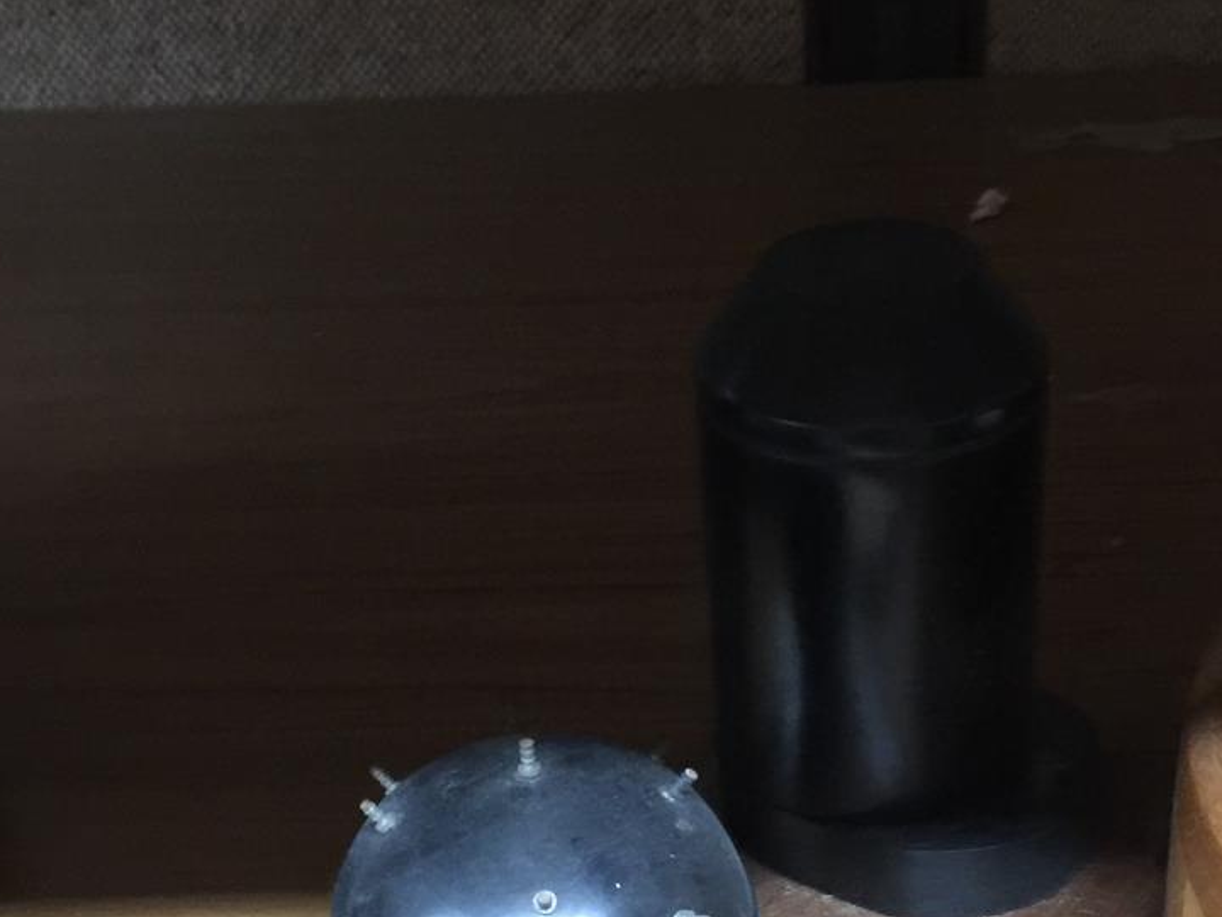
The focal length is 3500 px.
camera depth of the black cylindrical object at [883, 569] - 621 millimeters
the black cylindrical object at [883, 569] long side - 123 millimeters
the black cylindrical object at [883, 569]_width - 58 millimeters
